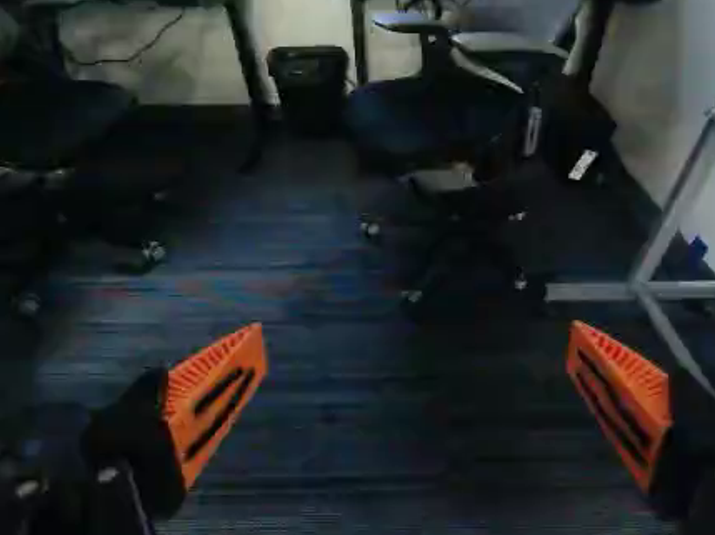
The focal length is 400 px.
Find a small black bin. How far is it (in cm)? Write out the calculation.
Location: (307, 75)
Endpoints: (307, 47), (307, 135)
Size in pixels = 135 − 47 = 88 px
Physical size ≈ 42.7 cm
Depth = focal length × physical size / size in pixels = 400 × 42.7 / 88 = 194.1 cm
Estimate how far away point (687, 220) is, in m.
1.391
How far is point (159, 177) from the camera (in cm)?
180.2
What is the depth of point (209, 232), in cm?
152.5
